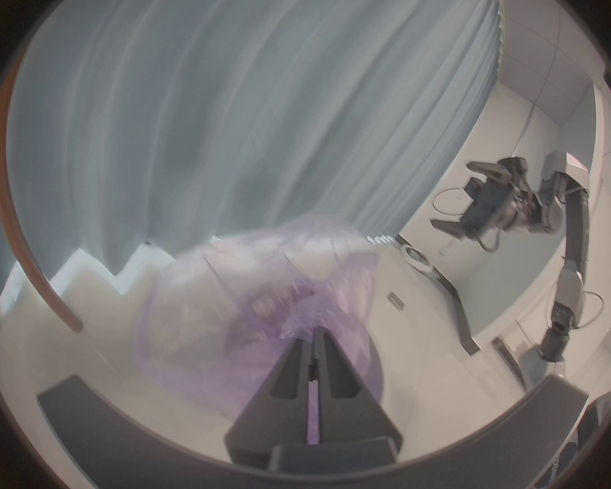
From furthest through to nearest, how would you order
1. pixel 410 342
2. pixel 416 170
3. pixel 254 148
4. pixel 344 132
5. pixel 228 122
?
1. pixel 416 170
2. pixel 410 342
3. pixel 344 132
4. pixel 254 148
5. pixel 228 122

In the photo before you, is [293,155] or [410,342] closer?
[293,155]

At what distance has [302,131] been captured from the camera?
364 millimetres

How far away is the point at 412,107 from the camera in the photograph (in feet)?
1.656

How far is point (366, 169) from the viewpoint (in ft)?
2.157

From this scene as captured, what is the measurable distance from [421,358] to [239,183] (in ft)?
3.160

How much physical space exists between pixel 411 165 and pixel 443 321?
1115 mm

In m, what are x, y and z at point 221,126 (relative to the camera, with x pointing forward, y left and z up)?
(0.238, 0.144, 0.200)

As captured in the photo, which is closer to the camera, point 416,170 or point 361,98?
point 361,98

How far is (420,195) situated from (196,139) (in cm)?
185.4

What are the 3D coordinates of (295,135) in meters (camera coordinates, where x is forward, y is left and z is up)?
(0.370, 0.025, 0.262)

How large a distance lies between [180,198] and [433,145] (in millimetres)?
1358

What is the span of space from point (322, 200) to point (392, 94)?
449 mm

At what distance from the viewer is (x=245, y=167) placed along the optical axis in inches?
15.97

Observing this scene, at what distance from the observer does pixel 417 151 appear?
79.3cm

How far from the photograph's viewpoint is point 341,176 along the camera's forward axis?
0.603m

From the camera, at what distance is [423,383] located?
1.530ft

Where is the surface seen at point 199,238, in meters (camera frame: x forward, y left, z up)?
(0.406, 0.277, 0.016)

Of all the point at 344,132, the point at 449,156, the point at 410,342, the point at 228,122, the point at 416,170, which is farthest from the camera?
the point at 449,156

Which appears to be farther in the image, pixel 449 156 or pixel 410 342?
pixel 449 156

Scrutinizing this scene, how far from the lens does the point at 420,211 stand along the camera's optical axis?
1.845m

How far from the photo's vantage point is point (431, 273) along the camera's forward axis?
62.69 inches

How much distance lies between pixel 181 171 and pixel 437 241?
2.365 m
